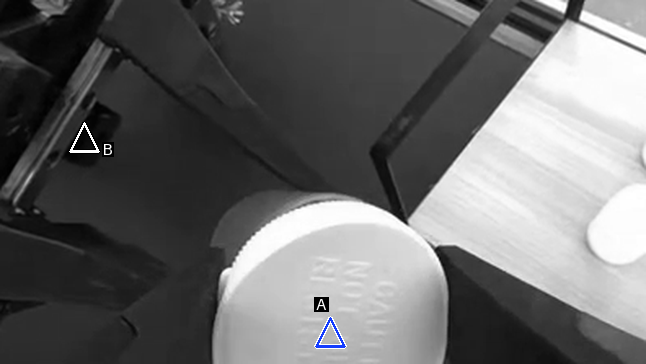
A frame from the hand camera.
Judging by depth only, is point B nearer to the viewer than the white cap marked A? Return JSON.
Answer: {"estimate": false}
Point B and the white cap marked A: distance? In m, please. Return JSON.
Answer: {"estimate_m": 0.11}
